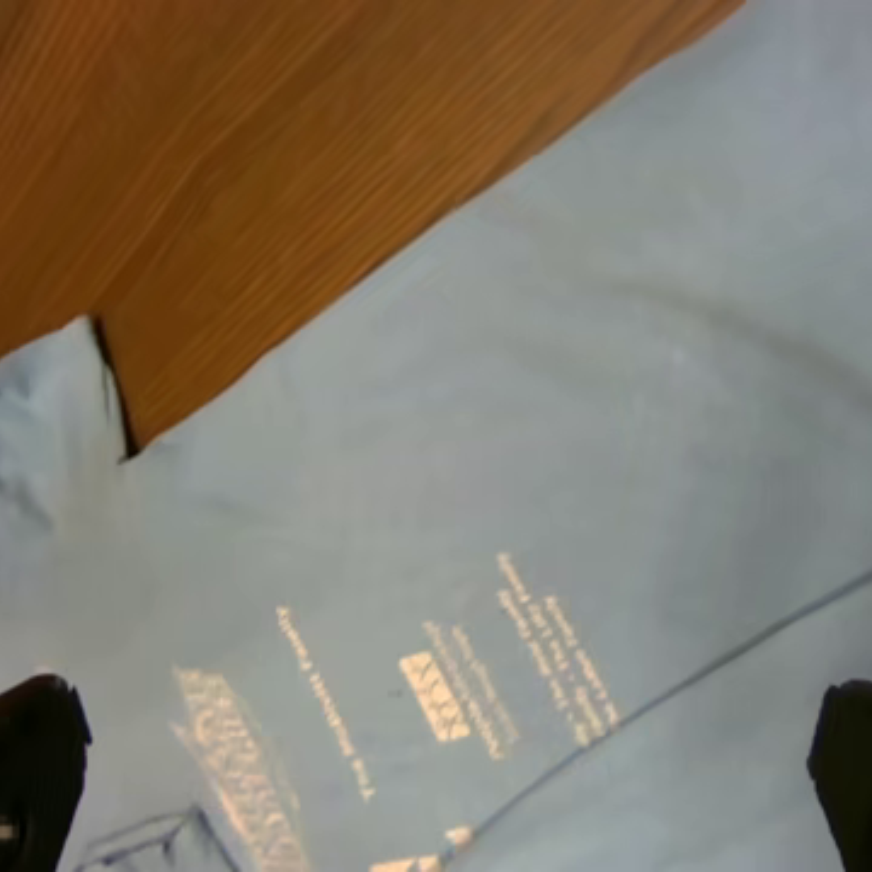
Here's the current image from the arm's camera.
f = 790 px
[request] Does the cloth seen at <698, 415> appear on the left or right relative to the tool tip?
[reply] Right.
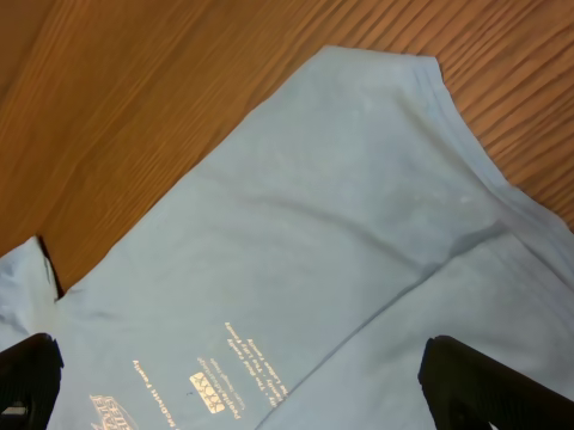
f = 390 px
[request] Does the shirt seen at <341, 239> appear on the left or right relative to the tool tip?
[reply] Right.
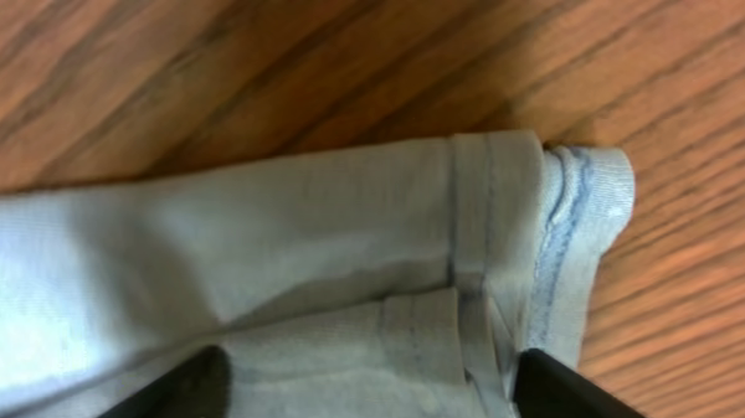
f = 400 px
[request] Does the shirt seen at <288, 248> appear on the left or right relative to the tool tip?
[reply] Left.
